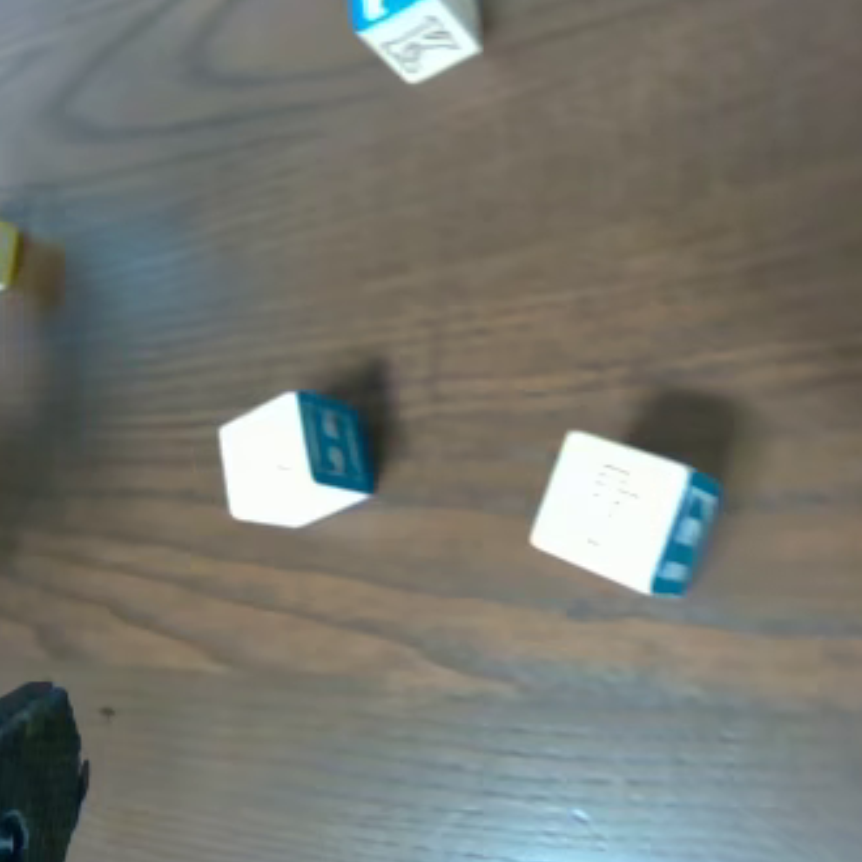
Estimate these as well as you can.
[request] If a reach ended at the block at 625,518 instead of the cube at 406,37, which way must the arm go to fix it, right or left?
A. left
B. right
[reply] A. left
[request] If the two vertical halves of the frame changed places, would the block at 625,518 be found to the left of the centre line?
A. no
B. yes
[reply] B. yes
